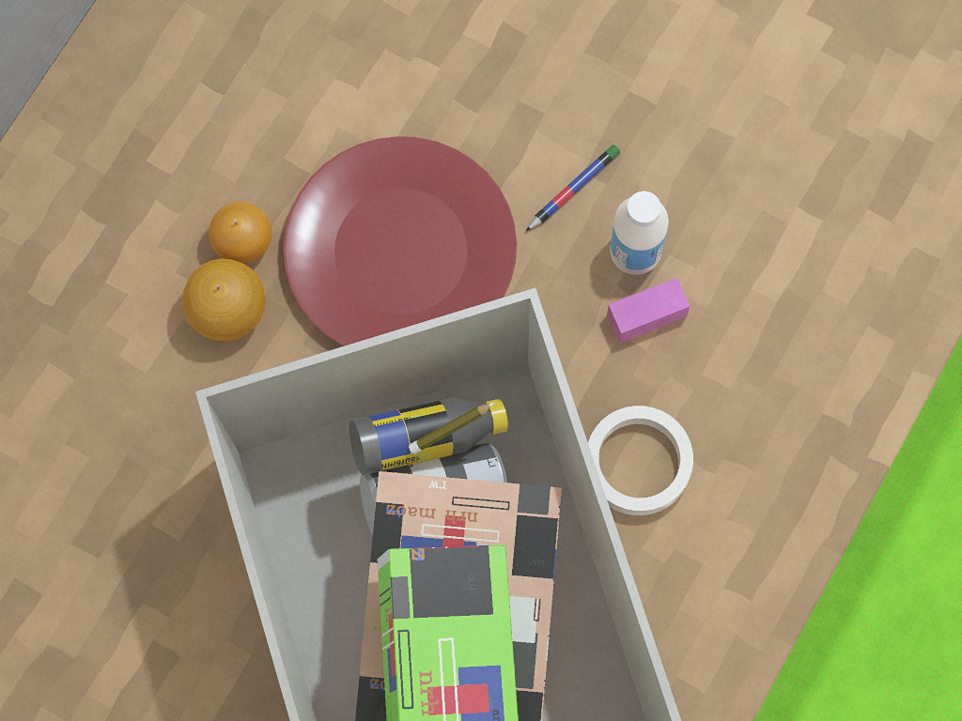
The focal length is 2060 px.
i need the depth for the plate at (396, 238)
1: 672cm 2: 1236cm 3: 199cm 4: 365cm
3: 199cm
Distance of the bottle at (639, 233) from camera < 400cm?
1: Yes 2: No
1: Yes
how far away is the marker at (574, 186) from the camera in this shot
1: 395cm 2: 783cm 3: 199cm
3: 199cm
